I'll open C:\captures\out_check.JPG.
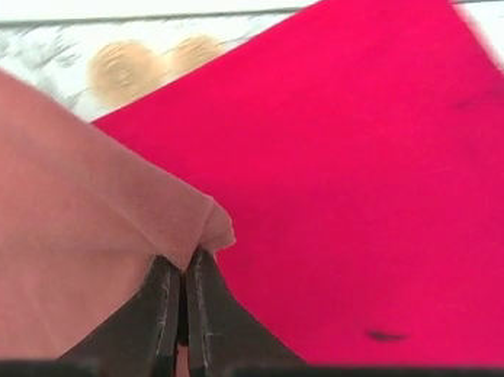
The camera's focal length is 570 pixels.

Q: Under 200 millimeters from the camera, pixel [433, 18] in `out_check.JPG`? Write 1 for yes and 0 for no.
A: 0
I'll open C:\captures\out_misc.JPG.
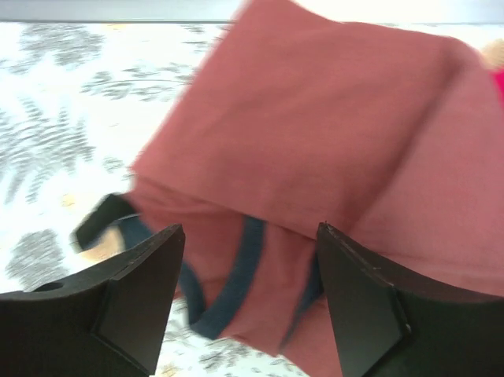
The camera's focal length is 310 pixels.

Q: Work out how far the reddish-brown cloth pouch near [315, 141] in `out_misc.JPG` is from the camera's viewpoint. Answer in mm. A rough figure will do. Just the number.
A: 196
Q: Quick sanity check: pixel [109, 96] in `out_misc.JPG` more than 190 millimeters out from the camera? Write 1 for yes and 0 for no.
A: 1
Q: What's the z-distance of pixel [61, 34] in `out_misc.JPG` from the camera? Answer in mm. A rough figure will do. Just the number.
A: 262
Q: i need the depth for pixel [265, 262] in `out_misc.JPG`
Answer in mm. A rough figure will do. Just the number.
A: 207
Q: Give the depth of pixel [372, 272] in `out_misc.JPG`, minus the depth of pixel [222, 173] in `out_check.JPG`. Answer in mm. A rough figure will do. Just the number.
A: -201
